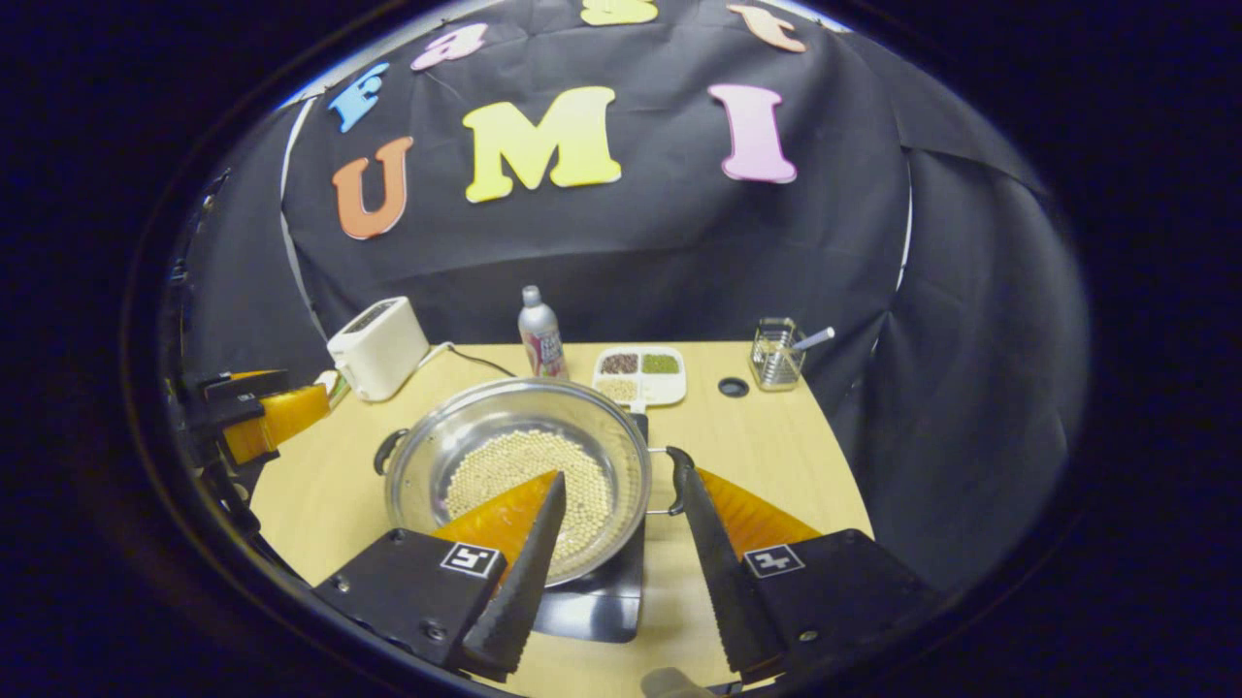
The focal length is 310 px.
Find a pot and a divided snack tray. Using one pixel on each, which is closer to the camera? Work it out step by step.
Pot: pixel (554, 405), depth ≈ 34.0 cm
Divided snack tray: pixel (640, 389), depth ≈ 48.3 cm
Depths: 34.0 < 48.3
Answer: pot
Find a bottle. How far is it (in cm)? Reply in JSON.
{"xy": [537, 318], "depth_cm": 43.8}
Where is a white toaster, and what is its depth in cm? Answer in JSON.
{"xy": [376, 350], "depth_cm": 47.0}
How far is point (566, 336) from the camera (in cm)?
77.7
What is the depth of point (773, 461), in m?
0.357
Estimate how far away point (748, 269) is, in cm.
66.8
